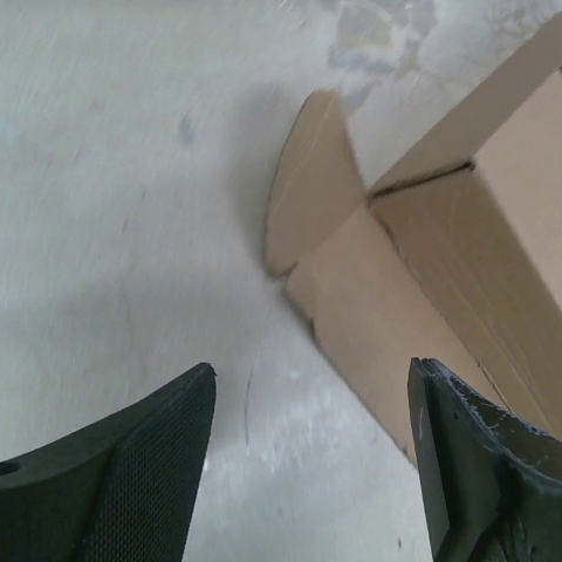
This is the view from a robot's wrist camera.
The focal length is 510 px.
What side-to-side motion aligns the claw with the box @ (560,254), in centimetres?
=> Right 8.3 centimetres
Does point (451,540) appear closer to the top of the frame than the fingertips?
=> No
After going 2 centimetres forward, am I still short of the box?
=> Yes
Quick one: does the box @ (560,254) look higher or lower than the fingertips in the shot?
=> Higher
